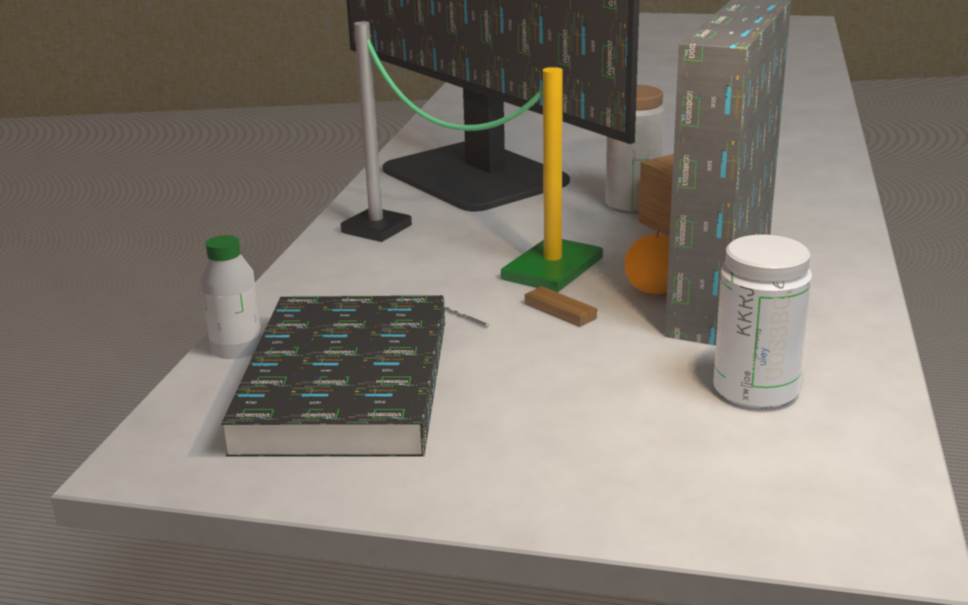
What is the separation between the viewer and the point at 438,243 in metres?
1.292

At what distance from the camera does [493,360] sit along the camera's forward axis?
3.412ft

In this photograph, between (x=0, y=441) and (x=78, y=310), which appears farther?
(x=78, y=310)

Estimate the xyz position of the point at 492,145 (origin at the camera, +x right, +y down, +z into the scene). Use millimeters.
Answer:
(11, -202, 1459)

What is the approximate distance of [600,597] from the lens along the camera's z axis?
1652mm

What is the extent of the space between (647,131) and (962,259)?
5.492ft

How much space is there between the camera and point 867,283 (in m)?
1.167

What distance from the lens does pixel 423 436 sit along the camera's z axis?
0.895 meters

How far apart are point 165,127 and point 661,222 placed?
2.898 meters

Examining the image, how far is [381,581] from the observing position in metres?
1.697

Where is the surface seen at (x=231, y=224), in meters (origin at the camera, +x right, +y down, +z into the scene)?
(-0.674, -0.209, 3.025)

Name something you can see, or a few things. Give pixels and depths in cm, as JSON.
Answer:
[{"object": "book", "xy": [340, 379], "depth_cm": 95.3}, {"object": "monitor", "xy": [509, 72], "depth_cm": 136.1}]

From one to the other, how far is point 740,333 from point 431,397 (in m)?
0.262

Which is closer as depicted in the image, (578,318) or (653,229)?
(578,318)

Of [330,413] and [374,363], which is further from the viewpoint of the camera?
[374,363]

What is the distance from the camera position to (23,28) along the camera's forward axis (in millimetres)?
3874

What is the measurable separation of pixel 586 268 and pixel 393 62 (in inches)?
20.52

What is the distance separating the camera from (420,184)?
1.447m
